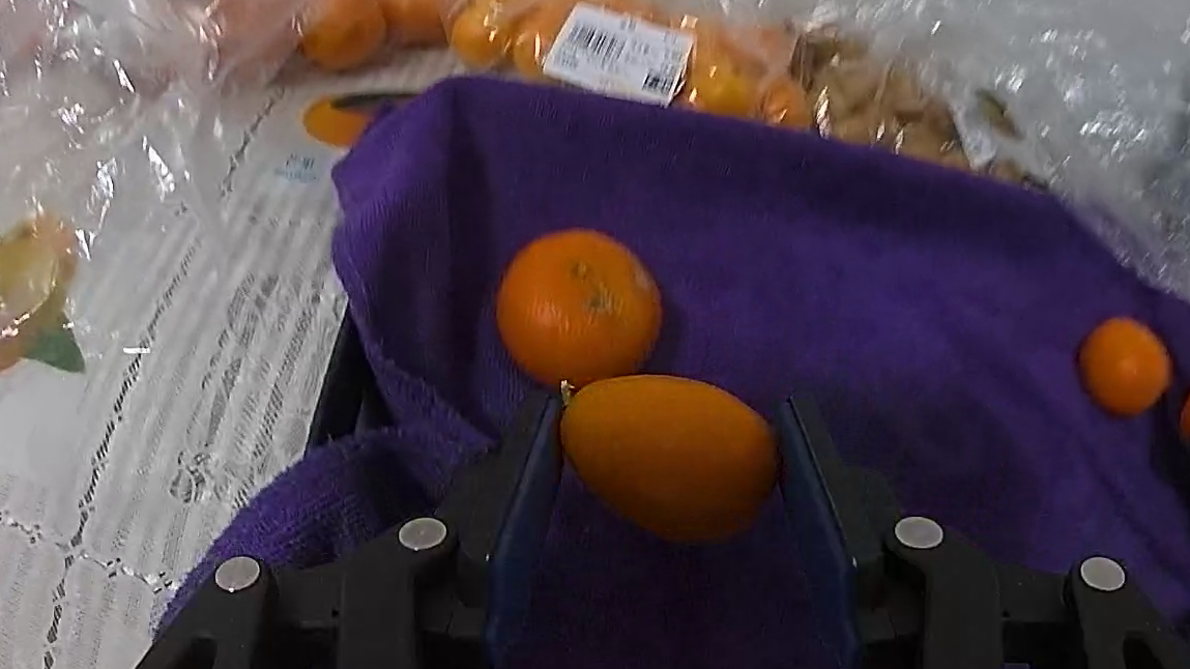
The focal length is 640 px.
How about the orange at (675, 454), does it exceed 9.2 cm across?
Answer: No
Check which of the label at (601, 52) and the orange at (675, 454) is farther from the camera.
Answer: The label
